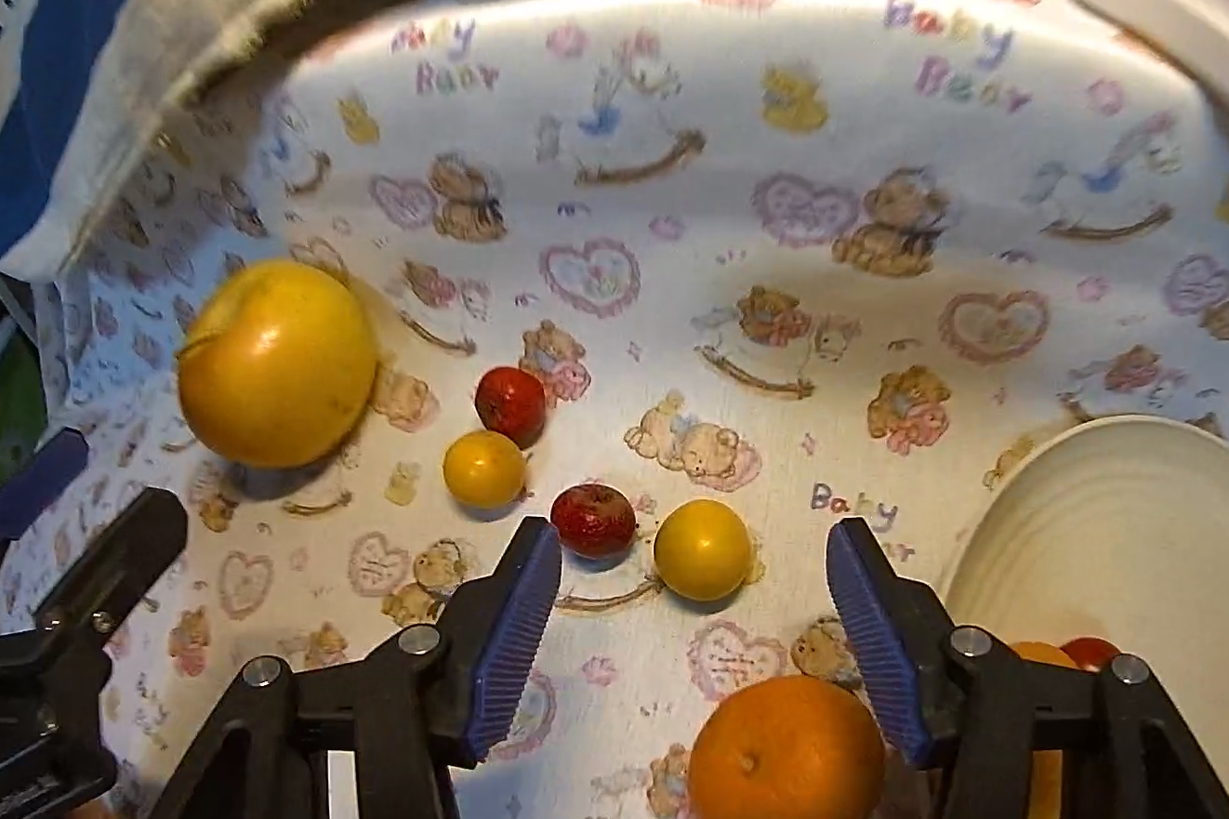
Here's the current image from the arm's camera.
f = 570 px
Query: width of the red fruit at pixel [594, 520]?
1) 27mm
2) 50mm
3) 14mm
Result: 1
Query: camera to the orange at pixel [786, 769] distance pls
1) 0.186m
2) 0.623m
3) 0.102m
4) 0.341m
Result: 3
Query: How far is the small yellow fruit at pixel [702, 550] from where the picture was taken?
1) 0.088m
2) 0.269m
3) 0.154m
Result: 3
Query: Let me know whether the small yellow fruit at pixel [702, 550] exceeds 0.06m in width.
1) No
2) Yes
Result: 1
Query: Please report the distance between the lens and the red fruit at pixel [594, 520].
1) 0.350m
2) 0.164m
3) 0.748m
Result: 2
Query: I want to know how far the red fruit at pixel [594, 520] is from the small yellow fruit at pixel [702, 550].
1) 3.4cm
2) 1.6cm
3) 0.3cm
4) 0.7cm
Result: 1
